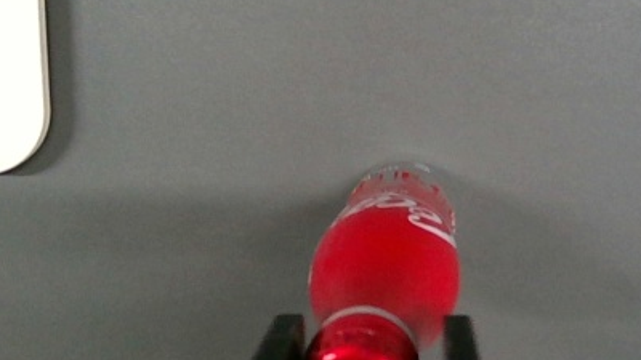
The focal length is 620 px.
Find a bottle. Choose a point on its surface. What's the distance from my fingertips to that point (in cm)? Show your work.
Where the fingertips would meet: pixel (364, 348), depth ≈ 15.5 cm
Bottle: pixel (387, 263), depth ≈ 17.3 cm
Ahead = object depth - fingertip depth = 17.3 - 15.5 = 1.8 cm
Right of the fingertips ≈ 0.5 cm
Down from the fingertips ≈ -1.8 cm
Distance = √(ahead² + right² + down²) = √(1.8² + 0.5² + (-1.8)²) = 2.6 cm
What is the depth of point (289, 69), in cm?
30.6
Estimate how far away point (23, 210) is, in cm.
31.8
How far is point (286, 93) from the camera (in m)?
0.308
